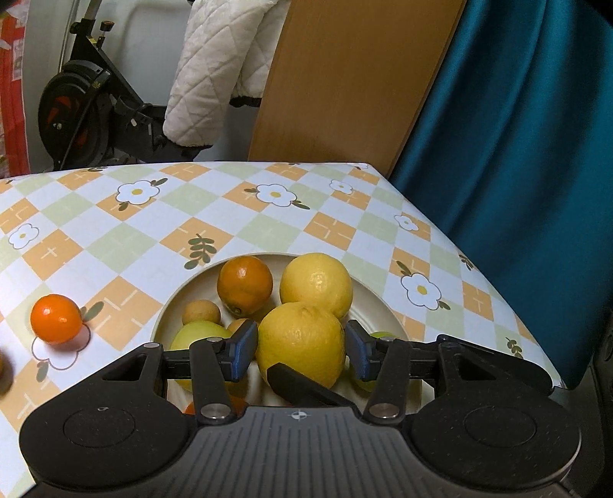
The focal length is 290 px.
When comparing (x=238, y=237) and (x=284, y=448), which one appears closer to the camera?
(x=284, y=448)

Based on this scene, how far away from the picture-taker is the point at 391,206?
1.484 ft

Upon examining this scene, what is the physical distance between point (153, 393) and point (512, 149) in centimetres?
57.5

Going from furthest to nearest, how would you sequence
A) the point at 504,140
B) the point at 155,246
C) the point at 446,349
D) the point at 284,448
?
the point at 504,140 > the point at 155,246 > the point at 446,349 > the point at 284,448

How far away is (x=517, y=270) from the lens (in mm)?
399

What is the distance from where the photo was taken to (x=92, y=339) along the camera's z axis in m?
0.170

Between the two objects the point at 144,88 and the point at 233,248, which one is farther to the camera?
the point at 144,88

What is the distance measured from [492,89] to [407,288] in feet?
1.468

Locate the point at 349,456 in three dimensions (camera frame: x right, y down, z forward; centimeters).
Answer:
(1.0, 3.9, 4.7)

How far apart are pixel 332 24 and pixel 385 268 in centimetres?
45.6

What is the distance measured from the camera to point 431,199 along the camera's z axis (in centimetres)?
56.8

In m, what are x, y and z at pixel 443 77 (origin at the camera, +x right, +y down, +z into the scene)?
(0.285, -0.365, 0.436)

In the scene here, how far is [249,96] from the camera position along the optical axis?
0.670 meters

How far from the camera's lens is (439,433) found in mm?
49

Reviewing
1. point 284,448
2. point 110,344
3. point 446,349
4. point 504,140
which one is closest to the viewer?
point 284,448

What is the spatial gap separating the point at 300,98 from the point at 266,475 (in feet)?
1.943

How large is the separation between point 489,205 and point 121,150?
1240 millimetres

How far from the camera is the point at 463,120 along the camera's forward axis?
46.1 cm

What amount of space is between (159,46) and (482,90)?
3.972 feet

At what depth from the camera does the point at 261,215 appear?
1.102 feet

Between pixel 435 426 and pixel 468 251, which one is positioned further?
pixel 468 251

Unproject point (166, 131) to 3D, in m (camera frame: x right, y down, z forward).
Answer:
(-0.364, -0.347, 0.659)

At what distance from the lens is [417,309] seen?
0.292 meters
